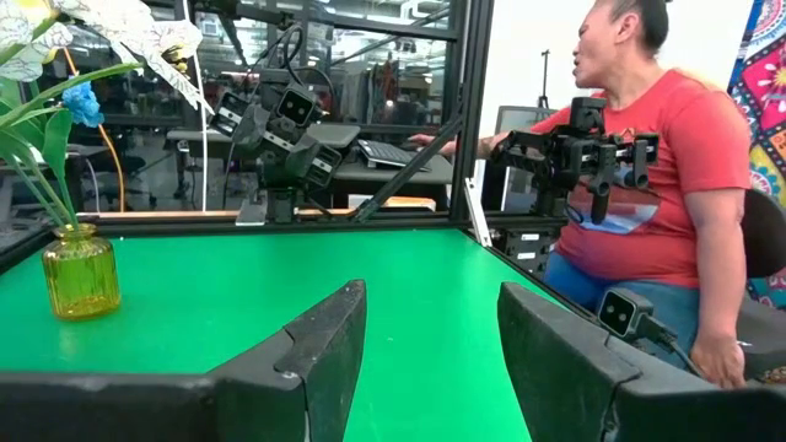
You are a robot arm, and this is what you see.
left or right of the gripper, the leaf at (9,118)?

Left!

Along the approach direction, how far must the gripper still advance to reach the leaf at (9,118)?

I'd say 0.244 meters.

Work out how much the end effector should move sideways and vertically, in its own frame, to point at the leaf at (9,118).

It's 0.337 meters to the left and 0.027 meters up in the gripper's frame.

